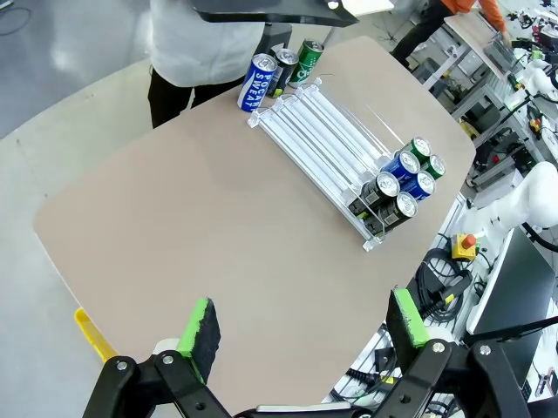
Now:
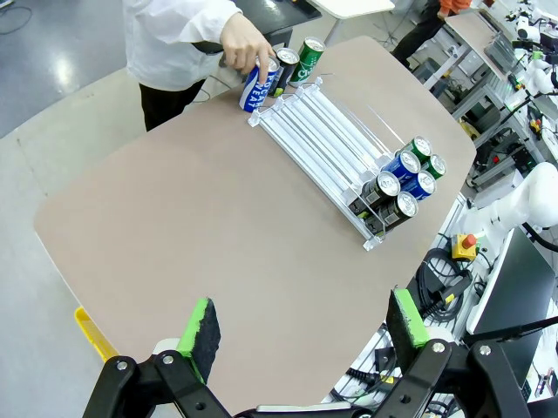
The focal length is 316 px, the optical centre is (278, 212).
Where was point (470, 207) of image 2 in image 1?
[470, 207]
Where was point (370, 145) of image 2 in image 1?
[370, 146]
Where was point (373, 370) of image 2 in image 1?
[373, 370]
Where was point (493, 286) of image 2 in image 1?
[493, 286]
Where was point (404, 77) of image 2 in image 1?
[403, 77]
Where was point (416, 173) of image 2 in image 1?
[415, 174]
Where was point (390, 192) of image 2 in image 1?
[389, 193]
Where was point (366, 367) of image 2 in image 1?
[366, 367]
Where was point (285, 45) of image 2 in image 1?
[284, 46]
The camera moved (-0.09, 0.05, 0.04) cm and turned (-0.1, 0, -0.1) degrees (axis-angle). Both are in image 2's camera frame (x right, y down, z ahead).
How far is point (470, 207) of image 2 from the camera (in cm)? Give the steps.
Match in image 1: (470, 207)
Lens distortion: too large to triangulate
Depth by eye: about 103.5 cm
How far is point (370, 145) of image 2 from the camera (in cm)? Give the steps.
Match in image 1: (370, 146)
Lens distortion: small
Without the rotation = (370, 146) rotated by (0.1, 0, 0.1) degrees = (370, 146)
Shift in y = 146 - 145 = 1 px, too small to triangulate
Depth by eye: about 75.9 cm
